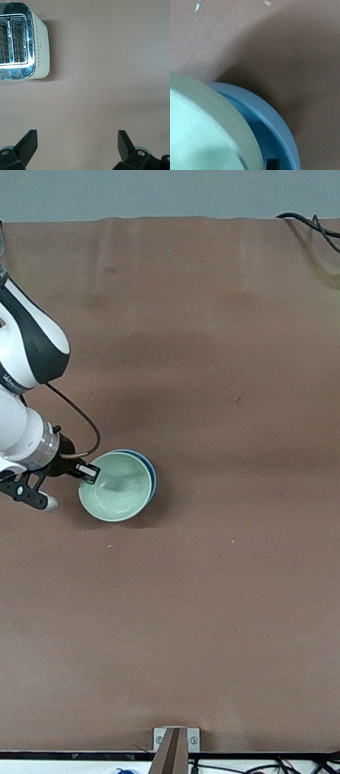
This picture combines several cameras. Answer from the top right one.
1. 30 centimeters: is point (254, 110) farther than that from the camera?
No
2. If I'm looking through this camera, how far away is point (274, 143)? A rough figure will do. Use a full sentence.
Measured from the camera, point (274, 143) is 18 centimeters away.
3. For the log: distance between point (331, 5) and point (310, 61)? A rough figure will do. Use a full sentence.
The real-world distance between point (331, 5) and point (310, 61) is approximately 4 centimeters.
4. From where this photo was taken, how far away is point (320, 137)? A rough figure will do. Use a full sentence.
Seen from the camera, point (320, 137) lies at a depth of 21 centimeters.
